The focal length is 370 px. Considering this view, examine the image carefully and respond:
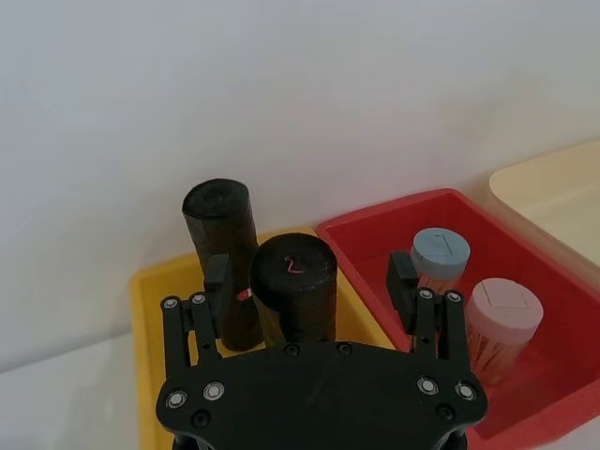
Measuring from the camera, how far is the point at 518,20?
361 millimetres

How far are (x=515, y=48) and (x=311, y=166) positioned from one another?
0.248m

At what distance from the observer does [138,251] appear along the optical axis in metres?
0.349

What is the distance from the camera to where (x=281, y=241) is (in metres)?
0.228

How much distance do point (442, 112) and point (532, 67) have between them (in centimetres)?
12.0

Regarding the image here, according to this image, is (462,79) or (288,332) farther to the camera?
(462,79)

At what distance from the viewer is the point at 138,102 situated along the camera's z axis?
0.270 meters

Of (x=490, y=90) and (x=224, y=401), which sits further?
(x=490, y=90)

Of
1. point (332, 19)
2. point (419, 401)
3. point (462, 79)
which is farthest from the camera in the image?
point (462, 79)

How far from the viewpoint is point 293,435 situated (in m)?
0.105

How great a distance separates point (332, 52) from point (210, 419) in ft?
0.945

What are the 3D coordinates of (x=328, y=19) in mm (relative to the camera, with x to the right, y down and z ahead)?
(23, -163, 287)

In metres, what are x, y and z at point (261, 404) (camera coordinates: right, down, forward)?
(-0.012, 0.055, 0.112)

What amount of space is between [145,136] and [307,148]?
145 millimetres

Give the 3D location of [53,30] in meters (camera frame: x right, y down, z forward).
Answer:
(-0.151, -0.120, 0.224)

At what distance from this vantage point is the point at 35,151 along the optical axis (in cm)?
26.2

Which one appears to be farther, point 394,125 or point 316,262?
point 394,125

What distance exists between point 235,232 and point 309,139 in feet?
0.444

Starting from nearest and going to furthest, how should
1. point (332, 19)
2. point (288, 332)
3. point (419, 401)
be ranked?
1. point (419, 401)
2. point (288, 332)
3. point (332, 19)

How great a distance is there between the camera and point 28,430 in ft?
1.009

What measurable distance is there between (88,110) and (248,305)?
188 millimetres

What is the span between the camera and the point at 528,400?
1.027ft

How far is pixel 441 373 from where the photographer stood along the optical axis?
11.8 centimetres
